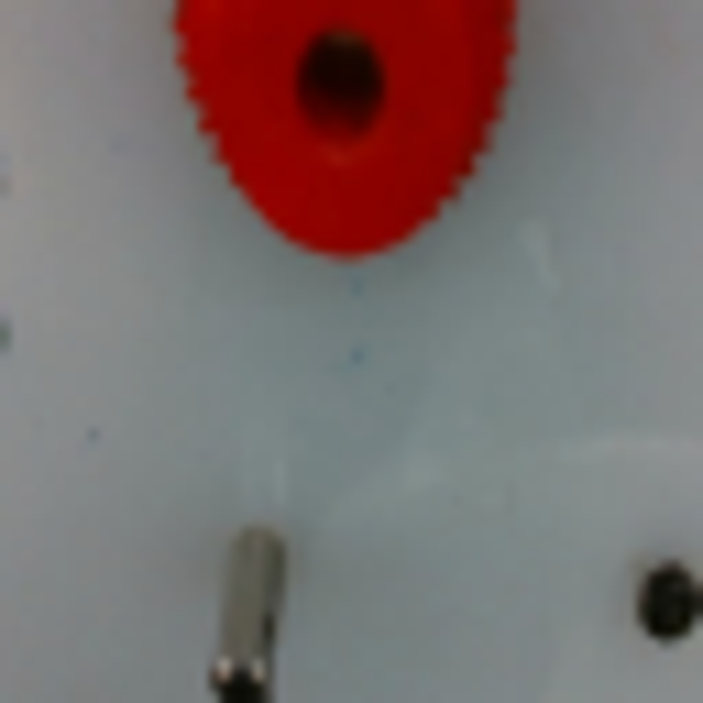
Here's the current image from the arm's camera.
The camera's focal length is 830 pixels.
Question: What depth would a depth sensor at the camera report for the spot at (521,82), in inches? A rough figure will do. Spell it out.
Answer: Nine inches

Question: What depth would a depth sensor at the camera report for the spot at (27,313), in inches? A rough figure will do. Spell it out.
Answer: Ten inches

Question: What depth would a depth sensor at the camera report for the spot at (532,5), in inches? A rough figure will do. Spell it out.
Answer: Eight inches

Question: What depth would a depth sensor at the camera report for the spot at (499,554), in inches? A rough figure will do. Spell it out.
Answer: Eleven inches

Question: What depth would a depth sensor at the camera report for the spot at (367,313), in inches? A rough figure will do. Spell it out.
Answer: Ten inches

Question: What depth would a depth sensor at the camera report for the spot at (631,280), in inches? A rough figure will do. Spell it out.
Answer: Nine inches

